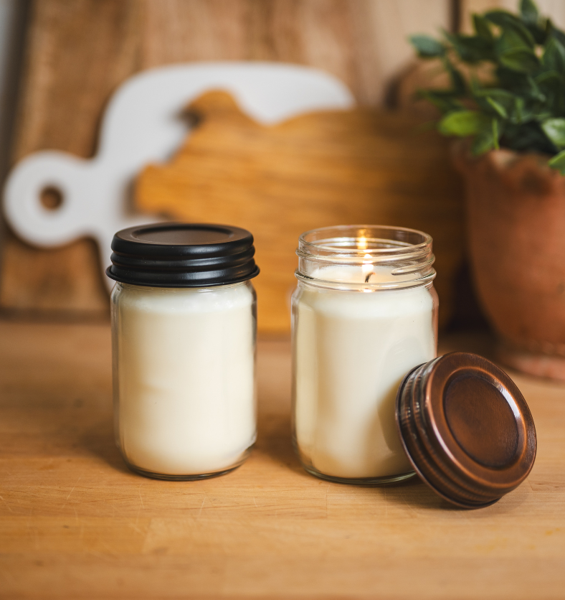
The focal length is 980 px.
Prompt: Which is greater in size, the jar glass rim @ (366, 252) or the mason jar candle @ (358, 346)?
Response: The mason jar candle.

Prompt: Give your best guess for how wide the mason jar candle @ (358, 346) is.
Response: Approximately 6.7 cm.

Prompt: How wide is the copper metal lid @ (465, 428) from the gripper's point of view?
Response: Approximately 6.9 cm.

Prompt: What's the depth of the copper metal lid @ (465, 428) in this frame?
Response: Approximately 44.6 cm.

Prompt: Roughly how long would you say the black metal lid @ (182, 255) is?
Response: Approximately 6.7 cm.

